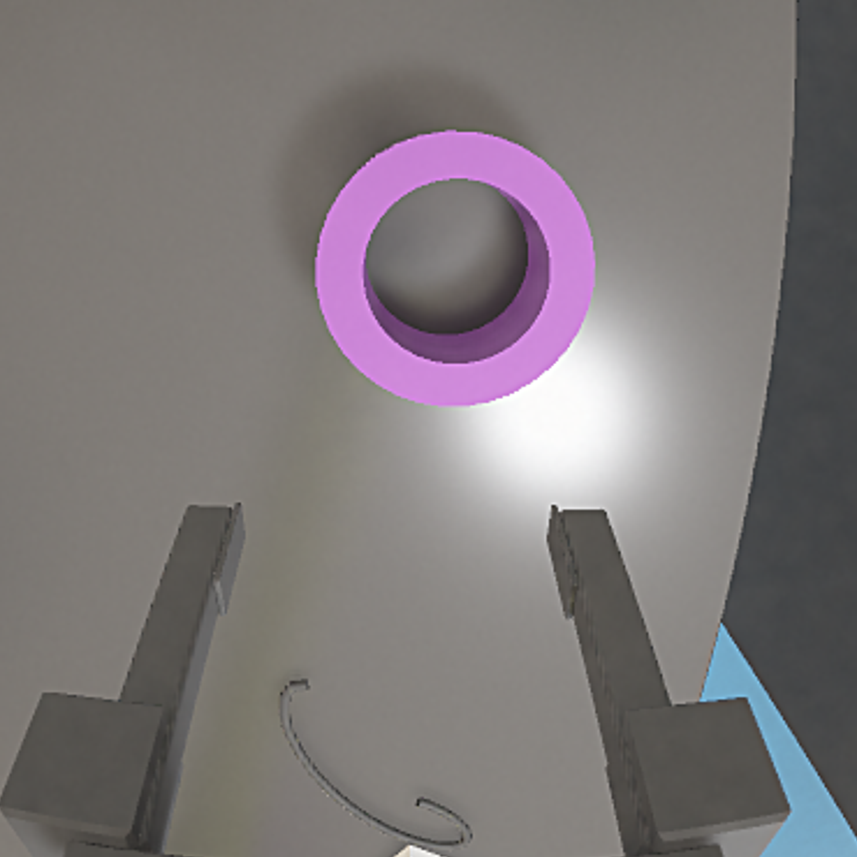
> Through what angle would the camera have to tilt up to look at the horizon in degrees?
68
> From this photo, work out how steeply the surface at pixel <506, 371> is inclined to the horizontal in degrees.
0
